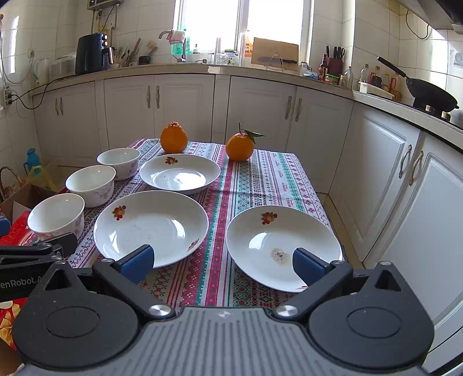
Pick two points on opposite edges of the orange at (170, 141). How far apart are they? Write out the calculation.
Real size: about 8.0 cm
Edges: (162, 148), (184, 131)
Size in pixels = sqrt((184 - 162)^2 + (148 - 131)^2) = 28 px
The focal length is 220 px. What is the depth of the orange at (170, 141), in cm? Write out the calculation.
Distance = focal length * real size / size in pixels = 220 * 8.0 / 28 = 62.9 cm
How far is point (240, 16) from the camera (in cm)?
126.1
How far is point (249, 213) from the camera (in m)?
0.359
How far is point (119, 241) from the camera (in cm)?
30.3
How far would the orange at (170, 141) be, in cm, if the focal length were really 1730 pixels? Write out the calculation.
Distance = focal length * real size / size in pixels = 1730 * 8.0 / 28 = 494.3 cm
